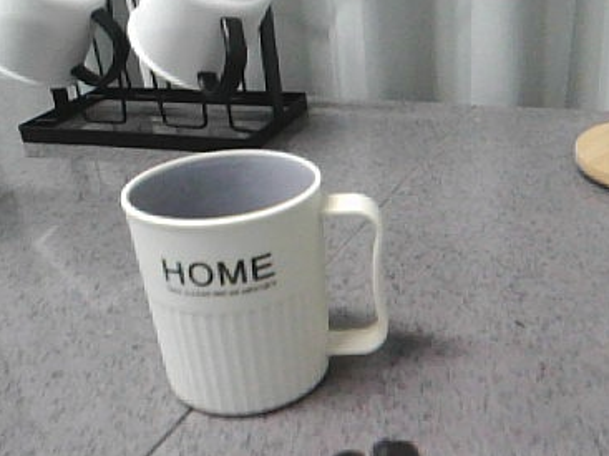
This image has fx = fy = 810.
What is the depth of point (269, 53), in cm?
69.0
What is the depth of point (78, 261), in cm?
50.9
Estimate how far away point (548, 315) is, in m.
0.418
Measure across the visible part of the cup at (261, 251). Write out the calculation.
True size: about 11.4 cm
Endpoints: (234, 149), (300, 396)
Size in the image = sqrt((300 - 234)^2 + (396 - 149)^2) = 256 px
